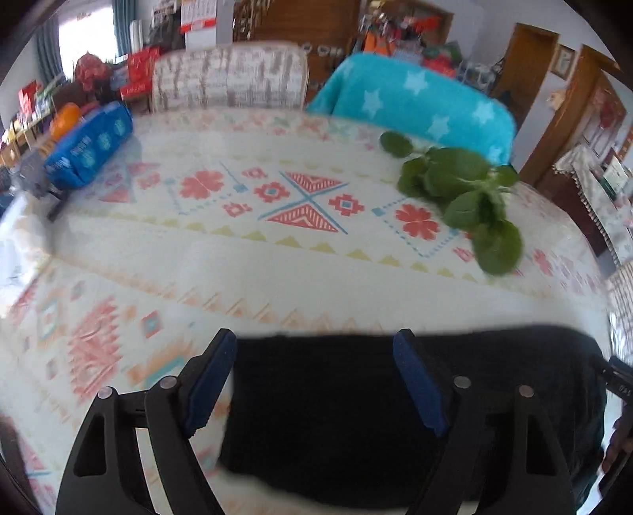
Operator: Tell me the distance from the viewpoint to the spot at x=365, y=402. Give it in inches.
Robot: 5.8 in.
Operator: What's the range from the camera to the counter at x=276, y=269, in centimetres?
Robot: Its depth is about 19.9 cm.
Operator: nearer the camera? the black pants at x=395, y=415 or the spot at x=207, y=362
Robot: It looks like the spot at x=207, y=362 is nearer.
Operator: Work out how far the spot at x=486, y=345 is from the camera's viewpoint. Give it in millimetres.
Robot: I'd estimate 176 mm.
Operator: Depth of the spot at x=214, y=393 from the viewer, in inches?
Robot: Depth: 3.1 in.
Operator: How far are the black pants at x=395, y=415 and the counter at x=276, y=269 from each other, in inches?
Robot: Looks like 5.8 in.
